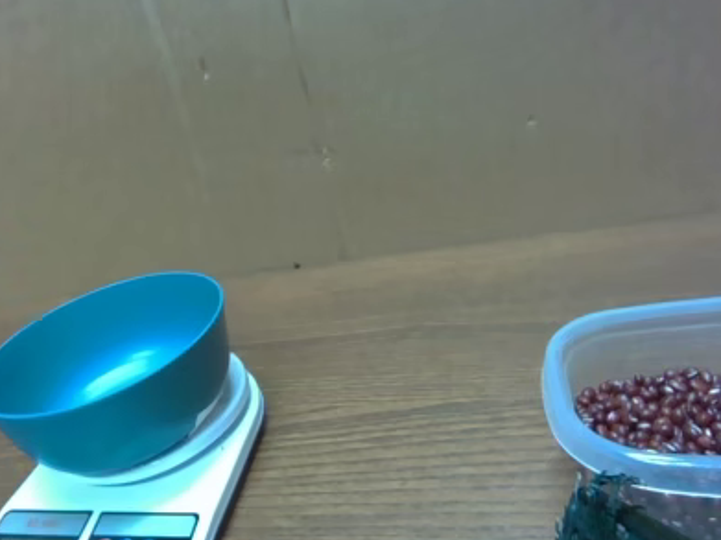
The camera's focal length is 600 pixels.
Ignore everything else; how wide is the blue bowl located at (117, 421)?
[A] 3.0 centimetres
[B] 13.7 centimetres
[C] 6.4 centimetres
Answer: B
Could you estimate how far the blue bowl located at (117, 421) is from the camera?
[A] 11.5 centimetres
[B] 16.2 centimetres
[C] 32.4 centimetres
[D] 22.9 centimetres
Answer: C
